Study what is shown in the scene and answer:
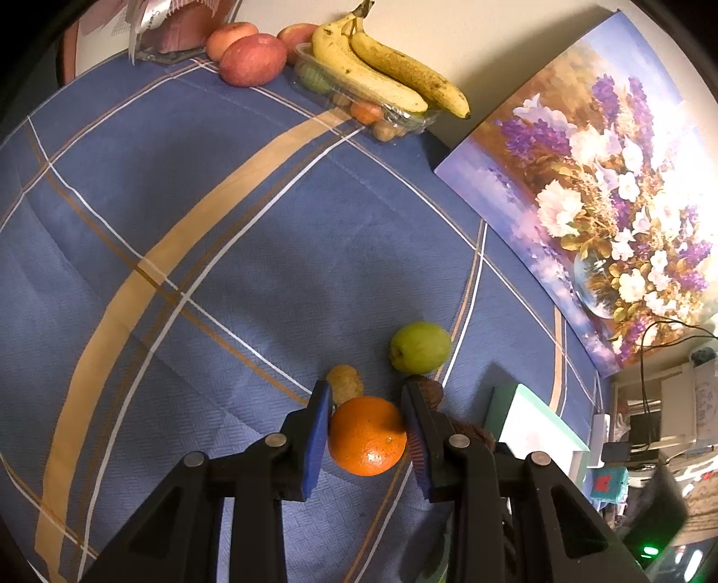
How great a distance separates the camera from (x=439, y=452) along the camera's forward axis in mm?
73

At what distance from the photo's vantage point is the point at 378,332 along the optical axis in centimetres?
20.7

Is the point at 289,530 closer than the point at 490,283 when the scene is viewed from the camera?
Yes

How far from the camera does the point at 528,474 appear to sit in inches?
2.37

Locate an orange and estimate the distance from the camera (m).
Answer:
(367, 436), 0.100 m

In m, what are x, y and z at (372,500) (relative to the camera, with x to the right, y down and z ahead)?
(0.007, 0.136, 0.170)

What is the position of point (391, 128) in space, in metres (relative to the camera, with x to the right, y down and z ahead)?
(0.033, -0.213, 0.260)

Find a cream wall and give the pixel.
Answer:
(494, 41)

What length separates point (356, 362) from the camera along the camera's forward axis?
0.633 feet

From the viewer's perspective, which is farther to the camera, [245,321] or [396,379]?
[396,379]

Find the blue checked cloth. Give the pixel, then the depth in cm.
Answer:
(179, 215), 15.6 cm

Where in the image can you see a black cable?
(642, 369)

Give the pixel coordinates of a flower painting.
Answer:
(605, 202)

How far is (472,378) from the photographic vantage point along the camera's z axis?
24.1 centimetres

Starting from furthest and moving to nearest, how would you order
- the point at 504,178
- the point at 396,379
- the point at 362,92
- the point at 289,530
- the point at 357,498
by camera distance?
the point at 504,178
the point at 362,92
the point at 396,379
the point at 357,498
the point at 289,530

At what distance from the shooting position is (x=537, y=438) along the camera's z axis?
0.27 metres

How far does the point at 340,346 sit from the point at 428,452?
12.3 cm

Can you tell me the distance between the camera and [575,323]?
383mm

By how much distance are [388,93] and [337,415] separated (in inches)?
12.01

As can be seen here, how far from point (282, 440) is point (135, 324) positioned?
5.17 inches

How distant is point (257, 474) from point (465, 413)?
0.21 m

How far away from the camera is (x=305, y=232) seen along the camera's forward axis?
200 millimetres
